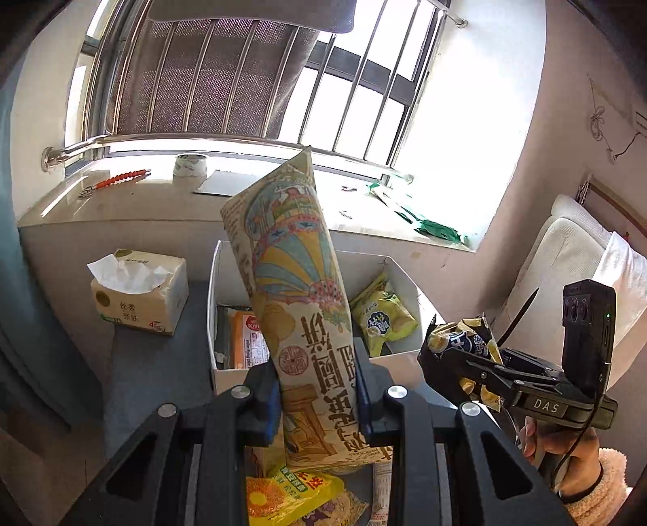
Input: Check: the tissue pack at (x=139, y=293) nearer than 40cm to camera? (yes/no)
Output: Yes.
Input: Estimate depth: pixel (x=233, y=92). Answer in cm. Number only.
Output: 56.2
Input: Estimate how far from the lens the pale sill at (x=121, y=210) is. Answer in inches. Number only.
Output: 12.7
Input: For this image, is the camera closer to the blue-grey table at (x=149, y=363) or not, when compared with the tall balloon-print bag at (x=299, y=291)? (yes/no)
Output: No.
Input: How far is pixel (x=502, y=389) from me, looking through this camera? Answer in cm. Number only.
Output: 12.0
